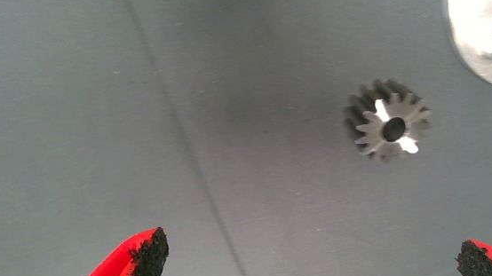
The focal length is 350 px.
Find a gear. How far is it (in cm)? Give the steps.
Pixel: (387, 120)
Edges: (350, 105), (422, 136)
Apparent span = √((422 − 350)² + (136 − 105)²) = 78 px
Actual span ≈ 4.3 cm
Depth = focal length × actual span / apparent span = 350 × 4.3 / 78 = 19.3 cm
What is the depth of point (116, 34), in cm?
16.3
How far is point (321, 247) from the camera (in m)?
0.255
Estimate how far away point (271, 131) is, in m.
0.201
